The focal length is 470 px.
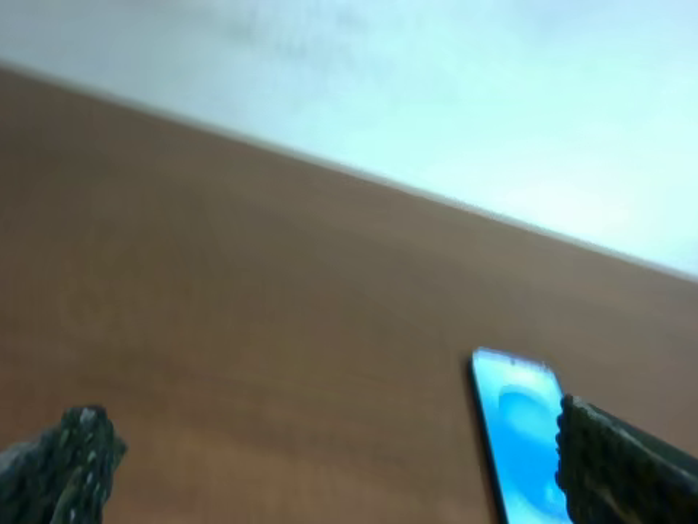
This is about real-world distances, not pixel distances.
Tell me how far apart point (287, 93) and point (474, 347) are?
1.224 ft

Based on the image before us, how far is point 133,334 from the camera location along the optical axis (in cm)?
30.4

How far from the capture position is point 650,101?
54.5 cm

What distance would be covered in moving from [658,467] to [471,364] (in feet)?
1.023

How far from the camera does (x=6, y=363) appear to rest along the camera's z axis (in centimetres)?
26.2

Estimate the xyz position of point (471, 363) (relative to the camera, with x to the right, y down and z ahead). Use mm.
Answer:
(96, 80, 373)

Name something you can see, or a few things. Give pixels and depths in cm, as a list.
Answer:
- phone (514, 428): 32.7 cm

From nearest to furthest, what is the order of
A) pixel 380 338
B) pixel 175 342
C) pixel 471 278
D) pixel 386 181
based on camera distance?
pixel 175 342 → pixel 380 338 → pixel 471 278 → pixel 386 181

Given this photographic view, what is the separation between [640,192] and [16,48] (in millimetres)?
800

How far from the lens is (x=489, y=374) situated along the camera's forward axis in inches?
14.34

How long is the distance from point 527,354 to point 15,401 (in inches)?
14.55

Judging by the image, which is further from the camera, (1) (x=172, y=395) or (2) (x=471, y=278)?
(2) (x=471, y=278)

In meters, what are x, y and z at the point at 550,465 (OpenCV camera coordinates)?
(0.131, 0.133, 0.308)

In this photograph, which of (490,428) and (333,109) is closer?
(490,428)

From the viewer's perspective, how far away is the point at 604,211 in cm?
62.0

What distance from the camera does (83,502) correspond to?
8.3 centimetres

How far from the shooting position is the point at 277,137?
0.603 meters

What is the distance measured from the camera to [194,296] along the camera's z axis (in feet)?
1.145
